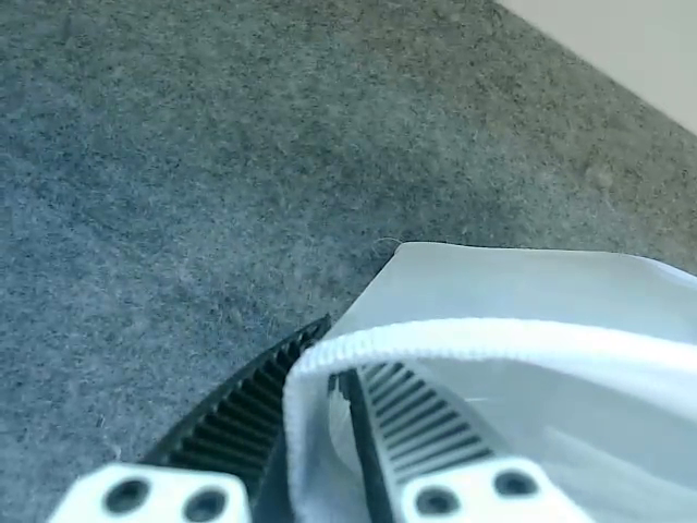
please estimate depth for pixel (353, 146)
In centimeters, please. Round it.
around 29 centimeters

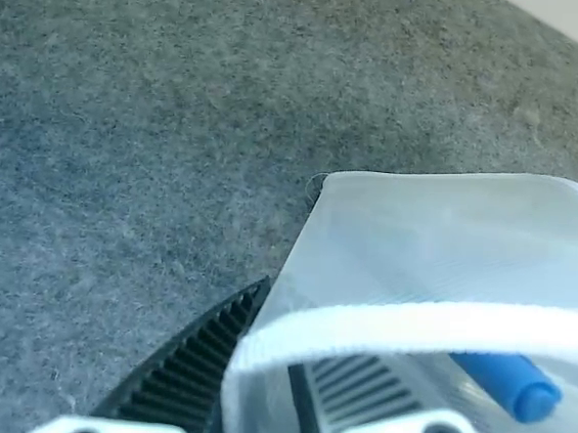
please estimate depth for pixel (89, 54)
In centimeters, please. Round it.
around 26 centimeters

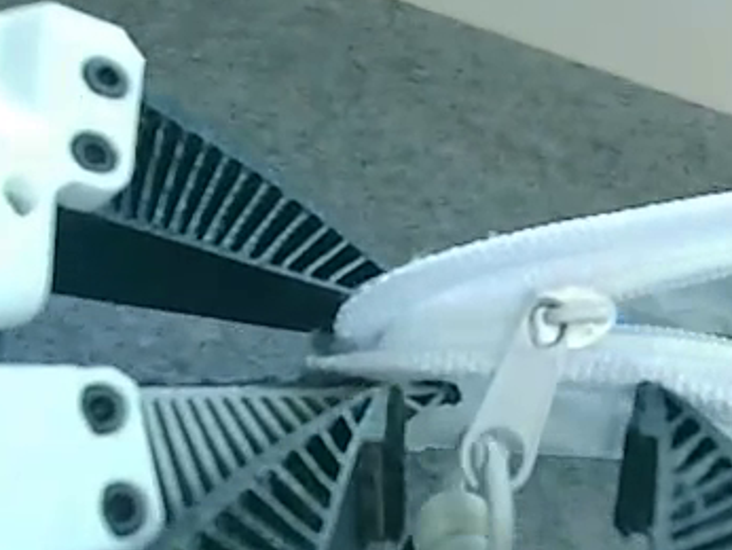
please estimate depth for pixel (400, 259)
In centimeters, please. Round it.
around 37 centimeters

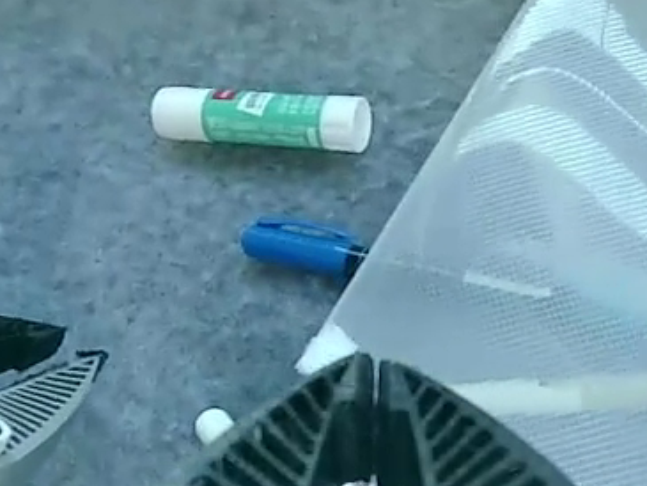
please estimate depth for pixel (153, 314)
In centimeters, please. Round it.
around 29 centimeters

